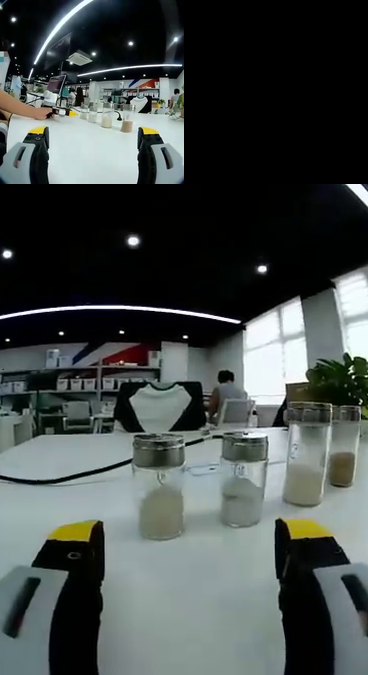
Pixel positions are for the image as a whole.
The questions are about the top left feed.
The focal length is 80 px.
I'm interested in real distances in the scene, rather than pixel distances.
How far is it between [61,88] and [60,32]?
2.477 m

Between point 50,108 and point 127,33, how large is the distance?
2.817 m

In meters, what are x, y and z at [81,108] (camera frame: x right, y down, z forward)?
(-0.065, 0.103, 0.490)

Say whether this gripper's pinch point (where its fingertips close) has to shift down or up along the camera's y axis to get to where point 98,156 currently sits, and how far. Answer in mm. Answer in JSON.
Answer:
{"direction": "down", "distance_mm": 92}

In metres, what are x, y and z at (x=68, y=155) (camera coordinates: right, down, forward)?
(-0.052, 0.140, 0.131)

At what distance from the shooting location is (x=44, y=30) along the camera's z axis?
180.7cm

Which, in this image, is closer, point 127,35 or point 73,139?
point 73,139

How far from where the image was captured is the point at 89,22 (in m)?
1.704

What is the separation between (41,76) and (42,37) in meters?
4.225

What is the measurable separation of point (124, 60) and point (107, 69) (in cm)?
112.8

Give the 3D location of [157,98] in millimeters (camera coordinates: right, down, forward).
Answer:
(3752, 387, 3494)

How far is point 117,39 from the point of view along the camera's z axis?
2.285m

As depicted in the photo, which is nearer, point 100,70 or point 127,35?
point 127,35

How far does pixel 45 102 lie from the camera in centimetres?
34.5

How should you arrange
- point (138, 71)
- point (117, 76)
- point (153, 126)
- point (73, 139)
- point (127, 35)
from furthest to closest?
1. point (117, 76)
2. point (138, 71)
3. point (127, 35)
4. point (153, 126)
5. point (73, 139)

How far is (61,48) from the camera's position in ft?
2.574

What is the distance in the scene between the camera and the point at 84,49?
3.127 metres

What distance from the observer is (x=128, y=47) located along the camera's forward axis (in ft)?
8.386

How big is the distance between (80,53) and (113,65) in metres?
2.168

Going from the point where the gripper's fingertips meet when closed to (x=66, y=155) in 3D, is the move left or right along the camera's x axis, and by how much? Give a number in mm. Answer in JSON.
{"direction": "left", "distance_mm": 71}

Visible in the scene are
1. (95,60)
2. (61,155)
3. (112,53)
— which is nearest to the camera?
(61,155)

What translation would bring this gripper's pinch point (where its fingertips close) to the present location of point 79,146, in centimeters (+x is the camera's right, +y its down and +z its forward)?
(-4.8, 9.2, 5.4)

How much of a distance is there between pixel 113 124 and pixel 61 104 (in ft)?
6.805

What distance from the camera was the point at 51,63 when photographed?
897 mm

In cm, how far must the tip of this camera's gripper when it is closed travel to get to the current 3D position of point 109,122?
25.5

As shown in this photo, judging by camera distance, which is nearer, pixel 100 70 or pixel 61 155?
pixel 61 155

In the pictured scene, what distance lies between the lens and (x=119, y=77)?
5.821 metres
